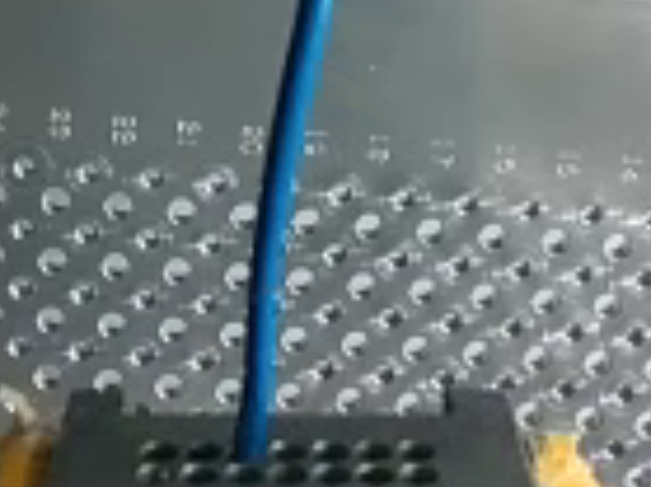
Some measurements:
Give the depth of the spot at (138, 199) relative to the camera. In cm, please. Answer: 44.4 centimetres
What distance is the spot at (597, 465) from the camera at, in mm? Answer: 477 millimetres
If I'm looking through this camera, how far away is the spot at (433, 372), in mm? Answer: 465 millimetres
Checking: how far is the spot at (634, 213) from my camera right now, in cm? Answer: 45.3 centimetres
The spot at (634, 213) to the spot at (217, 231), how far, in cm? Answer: 13.3 centimetres
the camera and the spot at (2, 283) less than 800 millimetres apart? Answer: yes
